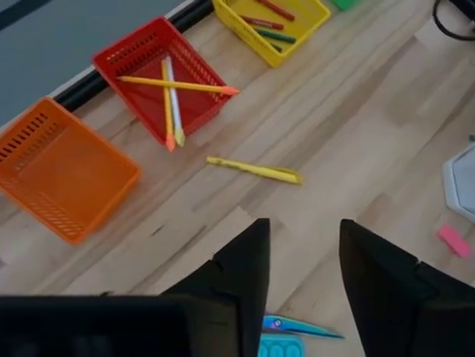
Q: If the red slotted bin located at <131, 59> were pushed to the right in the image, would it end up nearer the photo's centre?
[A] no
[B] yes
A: B
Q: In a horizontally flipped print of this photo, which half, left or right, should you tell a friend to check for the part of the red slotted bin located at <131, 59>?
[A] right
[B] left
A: A
